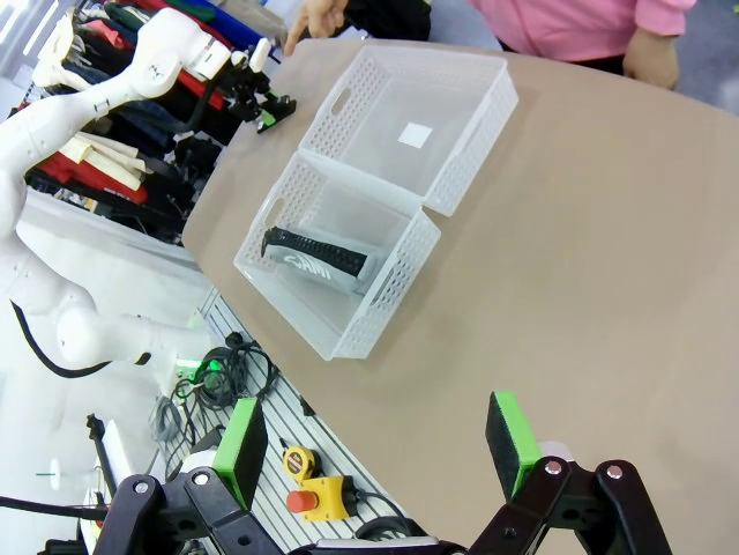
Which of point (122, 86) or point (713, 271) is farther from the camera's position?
point (122, 86)

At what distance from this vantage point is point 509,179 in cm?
48.5

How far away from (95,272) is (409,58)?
165.8 cm

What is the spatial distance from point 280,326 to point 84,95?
58.7 centimetres

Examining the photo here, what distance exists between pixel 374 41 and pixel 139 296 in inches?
64.64

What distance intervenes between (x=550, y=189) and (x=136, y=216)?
2434mm

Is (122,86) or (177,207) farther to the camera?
(177,207)

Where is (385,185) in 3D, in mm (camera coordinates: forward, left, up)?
(506, -19, 123)

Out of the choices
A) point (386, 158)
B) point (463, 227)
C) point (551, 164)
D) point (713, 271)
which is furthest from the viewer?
point (386, 158)

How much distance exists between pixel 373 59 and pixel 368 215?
27.7 centimetres

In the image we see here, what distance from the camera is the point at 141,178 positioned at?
5.519ft

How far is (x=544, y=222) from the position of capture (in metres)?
0.444

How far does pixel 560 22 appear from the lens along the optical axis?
1.667 feet

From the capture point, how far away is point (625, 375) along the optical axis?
34.8 centimetres

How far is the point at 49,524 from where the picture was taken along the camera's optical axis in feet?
3.587

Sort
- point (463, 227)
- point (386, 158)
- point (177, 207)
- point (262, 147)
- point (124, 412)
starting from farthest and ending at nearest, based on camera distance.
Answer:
point (177, 207)
point (124, 412)
point (262, 147)
point (386, 158)
point (463, 227)

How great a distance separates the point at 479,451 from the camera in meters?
0.416

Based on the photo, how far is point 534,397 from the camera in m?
0.399

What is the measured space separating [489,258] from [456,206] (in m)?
0.086

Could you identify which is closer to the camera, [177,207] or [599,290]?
[599,290]

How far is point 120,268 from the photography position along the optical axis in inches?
66.67

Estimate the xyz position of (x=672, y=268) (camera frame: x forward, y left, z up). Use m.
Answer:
(0.342, -0.302, 0.017)

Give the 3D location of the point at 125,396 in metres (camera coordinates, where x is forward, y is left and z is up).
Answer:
(1.516, 1.027, -0.462)
